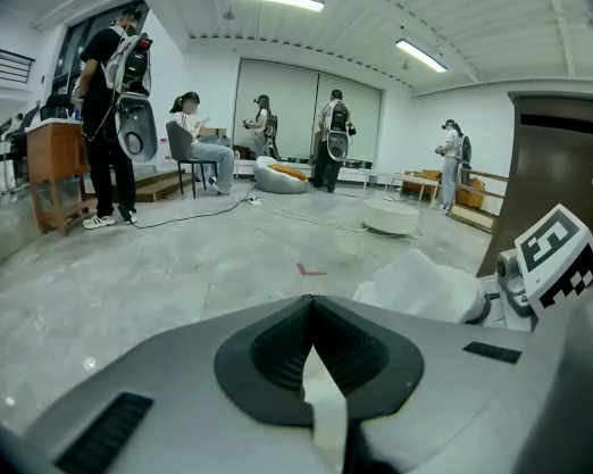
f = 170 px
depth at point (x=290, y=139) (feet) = 11.1
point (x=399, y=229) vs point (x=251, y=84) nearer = point (x=399, y=229)
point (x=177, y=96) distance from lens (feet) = 7.8
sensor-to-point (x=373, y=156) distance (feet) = 12.6
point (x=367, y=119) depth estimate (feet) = 11.1
